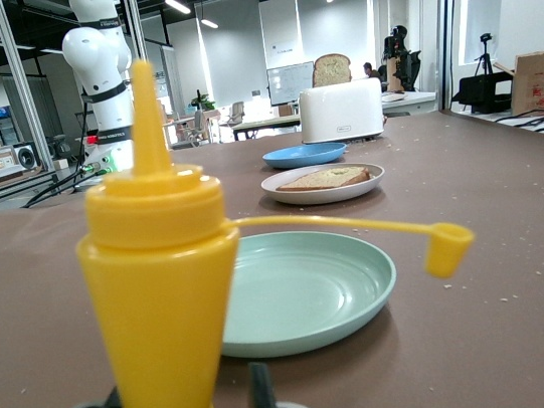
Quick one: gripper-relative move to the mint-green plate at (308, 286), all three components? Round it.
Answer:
right 9 centimeters / up 0 centimeters / forward 18 centimeters
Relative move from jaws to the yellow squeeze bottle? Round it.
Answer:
left 0 centimeters / up 7 centimeters / back 8 centimeters
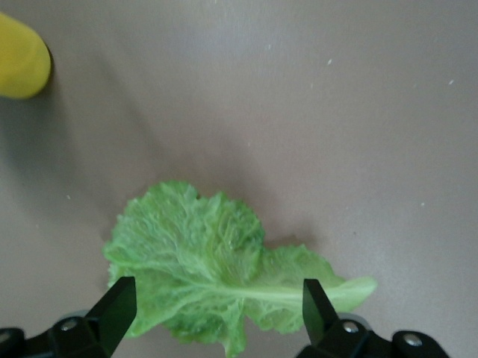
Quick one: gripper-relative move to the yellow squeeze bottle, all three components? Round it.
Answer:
left 11 centimeters / up 13 centimeters / forward 1 centimeter
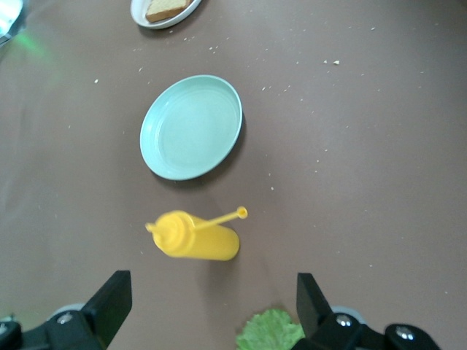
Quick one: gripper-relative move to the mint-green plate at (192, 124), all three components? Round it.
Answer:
left 6 centimeters / up 11 centimeters / forward 36 centimeters
